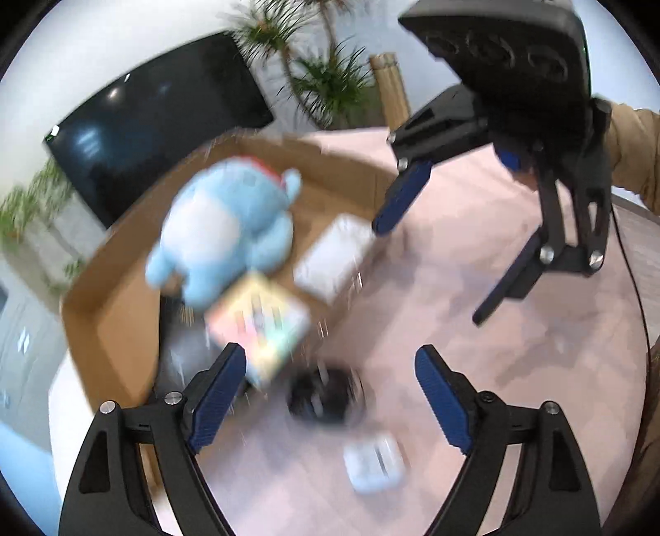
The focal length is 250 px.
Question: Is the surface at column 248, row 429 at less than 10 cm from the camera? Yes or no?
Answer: No

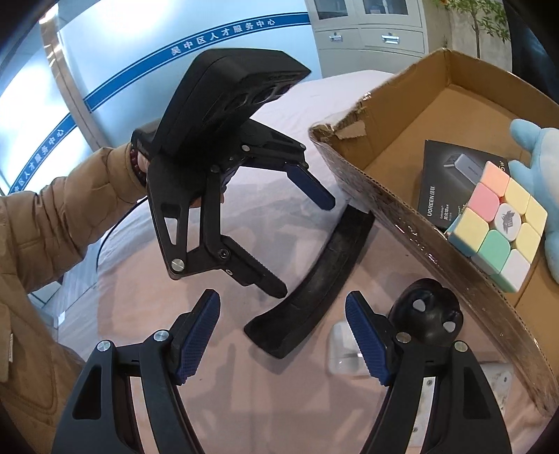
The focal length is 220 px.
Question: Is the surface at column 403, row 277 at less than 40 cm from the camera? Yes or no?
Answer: Yes

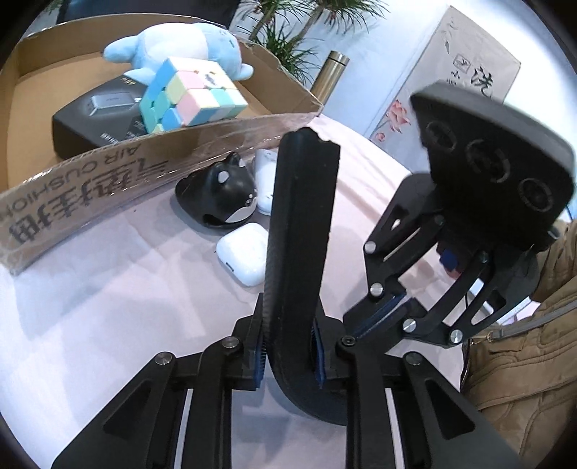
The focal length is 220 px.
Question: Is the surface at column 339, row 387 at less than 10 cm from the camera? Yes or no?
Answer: Yes

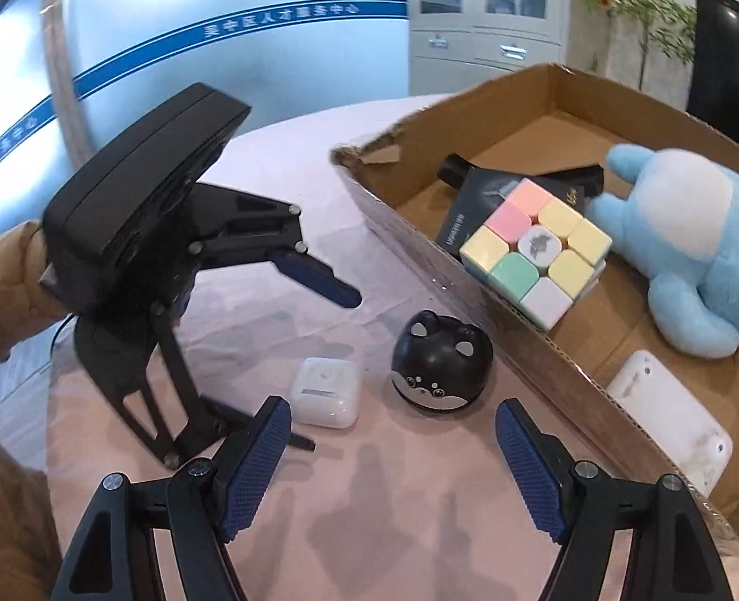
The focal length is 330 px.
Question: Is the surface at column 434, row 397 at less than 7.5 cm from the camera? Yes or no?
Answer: No

